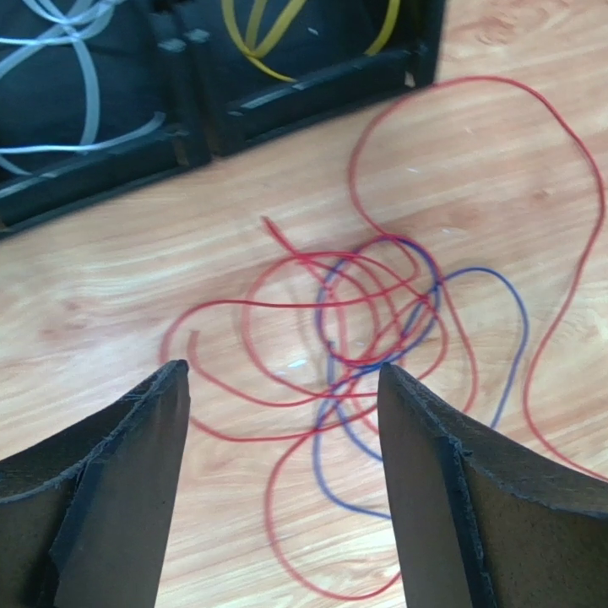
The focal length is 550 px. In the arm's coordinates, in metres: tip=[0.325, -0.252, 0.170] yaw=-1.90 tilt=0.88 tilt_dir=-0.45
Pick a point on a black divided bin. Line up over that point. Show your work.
Black divided bin: pixel (261, 106)
Going straight down, the gripper lands at: (243, 342)
Gap right in the picture ≈ 0.003 m
Gap up in the picture ≈ 0.112 m
Picture right, in the arm's axes = (cos(yaw), sin(yaw)) = (cos(-1.90), sin(-1.90)) = (-0.323, -0.946)
Picture up, in the arm's axes = (-sin(yaw), cos(yaw)) = (0.946, -0.323)
Move = gap right × picture right + gap up × picture up = 0.003 × (-0.323, -0.946) + 0.112 × (0.946, -0.323) = (0.105, -0.039) m
Target = tip + move = (0.325, -0.252) + (0.105, -0.039) = (0.430, -0.291) m
Length of the move = √(0.105² + (-0.039)²) = 0.112 m
Already lined up (within 0.02 m)? 0.112 ≥ 0.02, so no
